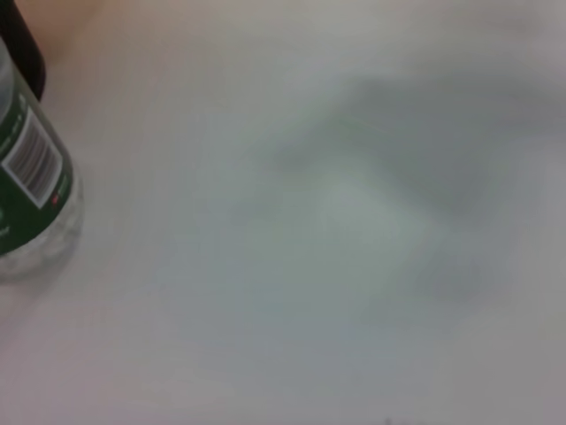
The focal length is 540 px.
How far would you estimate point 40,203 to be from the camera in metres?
0.180

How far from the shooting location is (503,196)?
9.42 inches

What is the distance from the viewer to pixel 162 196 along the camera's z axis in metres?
0.232

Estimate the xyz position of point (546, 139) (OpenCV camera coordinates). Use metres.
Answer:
(0.125, -0.035, 0.253)

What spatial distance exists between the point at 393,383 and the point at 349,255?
0.173ft

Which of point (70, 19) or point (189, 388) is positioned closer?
point (189, 388)

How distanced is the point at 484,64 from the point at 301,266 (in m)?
0.143

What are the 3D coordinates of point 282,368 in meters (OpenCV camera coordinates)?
(0.002, 0.058, 0.204)

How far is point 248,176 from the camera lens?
23.8 centimetres

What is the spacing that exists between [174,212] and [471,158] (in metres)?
0.136

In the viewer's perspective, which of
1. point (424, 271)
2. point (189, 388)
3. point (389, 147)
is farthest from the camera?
point (389, 147)

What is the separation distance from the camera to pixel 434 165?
9.63 inches

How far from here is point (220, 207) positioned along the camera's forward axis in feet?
0.759

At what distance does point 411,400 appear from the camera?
0.202m

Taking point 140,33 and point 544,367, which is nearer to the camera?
point 544,367

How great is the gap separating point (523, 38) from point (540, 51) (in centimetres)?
1.1

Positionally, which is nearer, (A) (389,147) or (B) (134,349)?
(B) (134,349)

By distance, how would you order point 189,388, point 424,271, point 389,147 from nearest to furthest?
point 189,388 < point 424,271 < point 389,147

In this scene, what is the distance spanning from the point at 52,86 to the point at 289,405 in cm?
17.9

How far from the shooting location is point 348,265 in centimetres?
22.3

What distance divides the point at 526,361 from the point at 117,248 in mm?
168

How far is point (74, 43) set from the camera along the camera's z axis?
0.266m

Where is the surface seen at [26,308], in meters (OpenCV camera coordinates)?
(-0.097, 0.036, 0.210)
